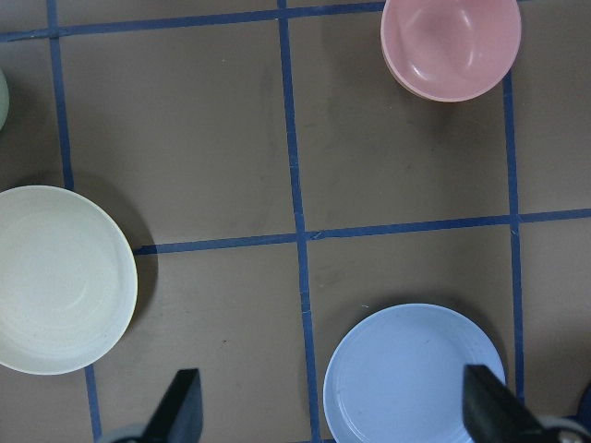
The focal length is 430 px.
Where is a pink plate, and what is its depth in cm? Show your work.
Location: (450, 50)
Endpoints: (382, 50), (517, 50)
Apparent size = 517 - 382 = 135 px
Actual size ≈ 13.0 cm
Distance from the camera = focal length * actual size / apparent size = 430 * 13.0 / 135 = 41.4 cm
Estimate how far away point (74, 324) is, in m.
0.466
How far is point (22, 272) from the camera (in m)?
0.462
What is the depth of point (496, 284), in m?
0.480
